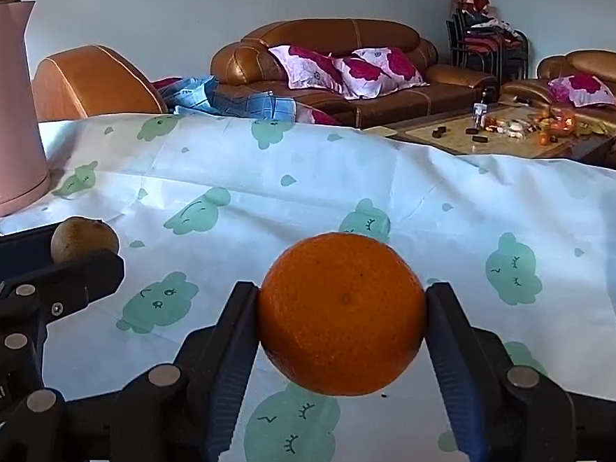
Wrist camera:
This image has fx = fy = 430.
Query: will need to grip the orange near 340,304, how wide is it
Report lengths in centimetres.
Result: ~4.3 cm
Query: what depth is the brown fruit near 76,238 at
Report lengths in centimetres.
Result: ~14.3 cm
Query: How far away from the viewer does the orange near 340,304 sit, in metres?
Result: ~0.103 m
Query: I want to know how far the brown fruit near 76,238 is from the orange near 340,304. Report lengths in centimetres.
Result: ~11.1 cm
